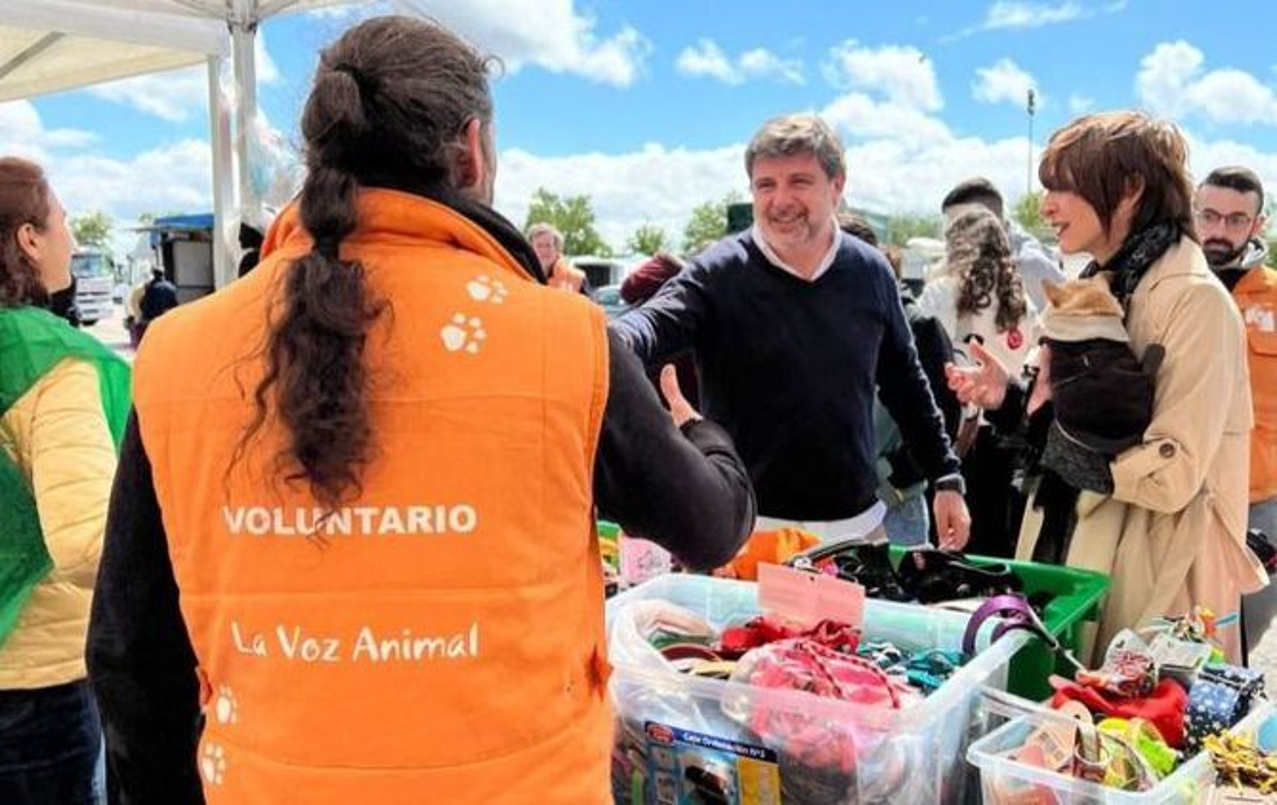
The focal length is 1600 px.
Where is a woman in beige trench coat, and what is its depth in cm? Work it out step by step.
Pixel: (1193, 380)
Edges: (1117, 113), (1232, 659)
Apparent span = √((1232 - 1117)² + (659 - 113)²) = 558 px
Physical span ≈ 85.1 cm
Depth = focal length × physical span / apparent span = 1600 × 85.1 / 558 = 244.0 cm
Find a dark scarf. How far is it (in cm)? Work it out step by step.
Pixel: (1121, 287)
Edges: (1037, 561), (1151, 226)
Apparent span = √((1151 - 1037)² + (561 - 226)²) = 354 px
Physical span ≈ 56.6 cm
Depth = focal length × physical span / apparent span = 1600 × 56.6 / 354 = 255.8 cm
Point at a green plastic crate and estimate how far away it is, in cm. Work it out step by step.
Pixel: (1054, 617)
Edges: (1046, 565), (1050, 693)
Apparent span = √((1050 - 1046)² + (693 - 565)²) = 128 px
Physical span ≈ 18.8 cm
Depth = focal length × physical span / apparent span = 1600 × 18.8 / 128 = 235.0 cm
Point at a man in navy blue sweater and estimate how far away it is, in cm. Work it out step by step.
Pixel: (804, 348)
Edges: (747, 149), (869, 538)
Apparent span = √((869 - 747)² + (538 - 149)²) = 408 px
Physical span ≈ 75.0 cm
Depth = focal length × physical span / apparent span = 1600 × 75.0 / 408 = 294.1 cm
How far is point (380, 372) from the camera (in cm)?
166.3
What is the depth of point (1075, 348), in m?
2.408
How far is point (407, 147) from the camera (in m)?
1.729
